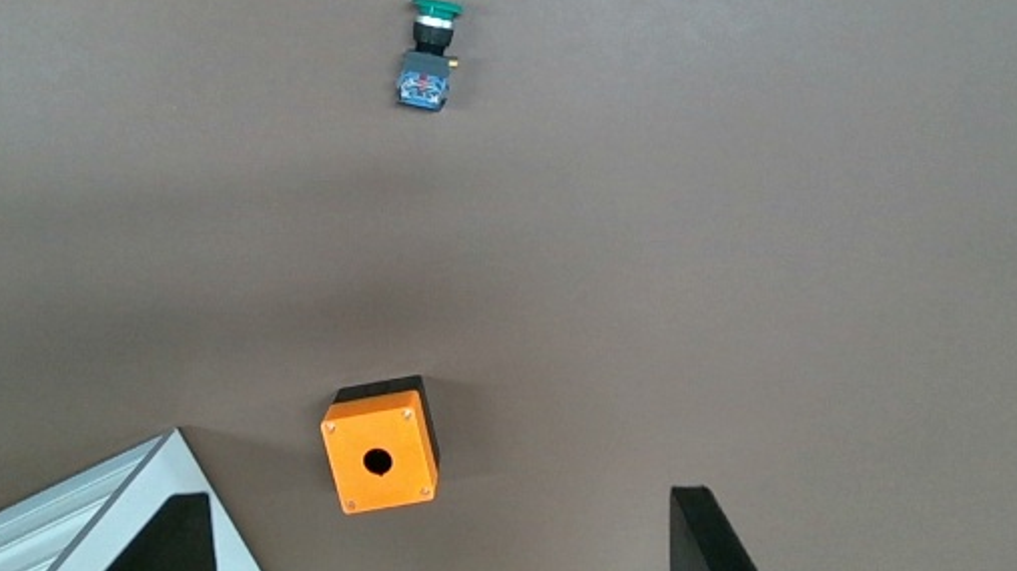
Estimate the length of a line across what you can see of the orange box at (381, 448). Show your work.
Actual size ≈ 9.7 cm
Edge pixels: (368, 383), (393, 505)
Apparent size = √((393 - 368)² + (505 - 383)²) = 125 px
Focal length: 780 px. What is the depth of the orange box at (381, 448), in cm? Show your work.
Distance from the camera = focal length · actual size / apparent size = 780 · 9.7 / 125 = 60.5 cm
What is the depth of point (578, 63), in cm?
58.5
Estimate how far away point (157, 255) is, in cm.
62.2
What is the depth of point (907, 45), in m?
0.578
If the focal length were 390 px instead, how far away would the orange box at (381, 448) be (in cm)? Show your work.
Distance from the camera = focal length · actual size / apparent size = 390 · 9.7 / 125 = 30.3 cm
